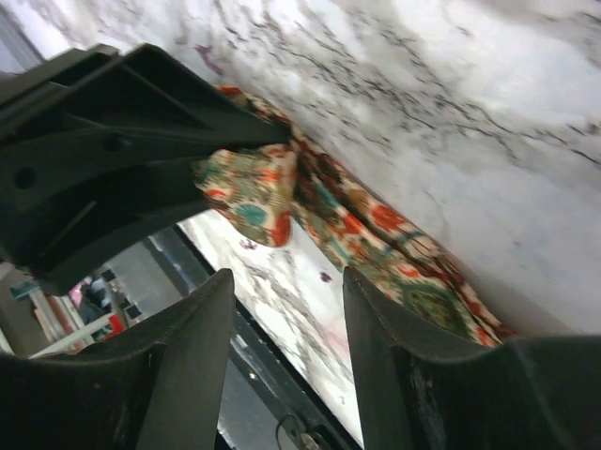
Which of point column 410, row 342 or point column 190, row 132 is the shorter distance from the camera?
point column 410, row 342
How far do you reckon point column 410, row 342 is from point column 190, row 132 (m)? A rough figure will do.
0.13
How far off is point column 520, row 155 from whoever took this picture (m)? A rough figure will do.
0.12
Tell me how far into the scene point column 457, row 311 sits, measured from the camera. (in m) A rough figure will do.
0.15
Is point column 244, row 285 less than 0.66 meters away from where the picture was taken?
Yes
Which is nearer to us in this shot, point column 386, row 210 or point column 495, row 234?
point column 495, row 234
